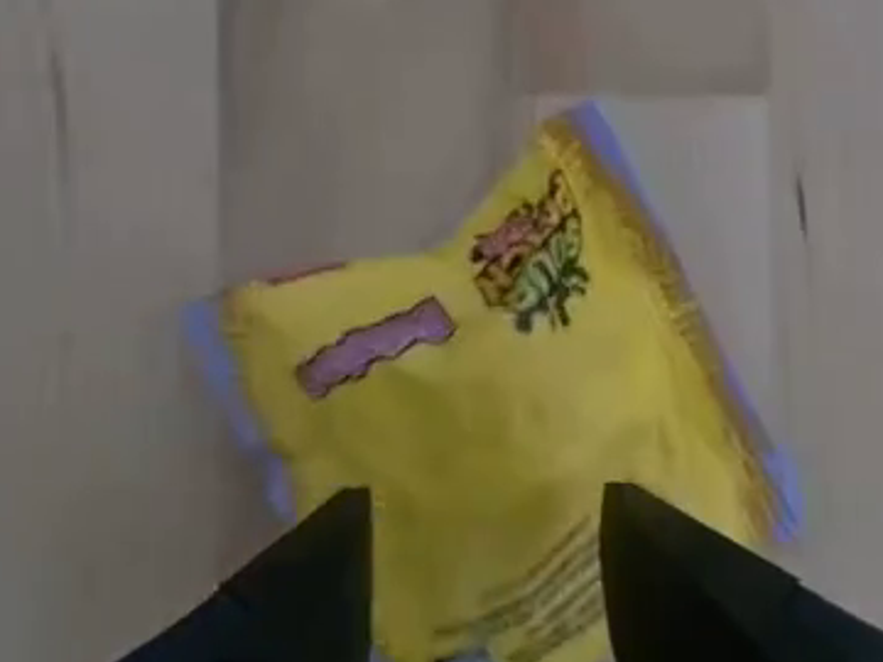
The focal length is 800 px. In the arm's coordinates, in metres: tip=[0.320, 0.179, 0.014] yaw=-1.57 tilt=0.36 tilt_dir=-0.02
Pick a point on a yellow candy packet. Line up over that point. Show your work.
Yellow candy packet: pixel (496, 437)
Where the gripper would land: (467, 510)
Offset right in the picture ≈ 0.004 m
Offset up in the picture ≈ 0.010 m
Picture right, in the arm's axes = (cos(yaw), sin(yaw)) = (cos(-1.57), sin(-1.57)) = (0.001, -1.000)
Picture up, in the arm's axes = (-sin(yaw), cos(yaw)) = (1.000, 0.001)
Move = offset right * picture right + offset up * picture up = 0.004 * (0.001, -1.000) + 0.010 * (1.000, 0.001) = (0.010, -0.004) m
Target = tip + move = (0.320, 0.179) + (0.010, -0.004) = (0.330, 0.175) m
Length of the move = sqrt(0.010^2 + (-0.004)^2) = 0.011 m
Already lined up (within 0.02 m)? 0.011 < 0.02, so yes
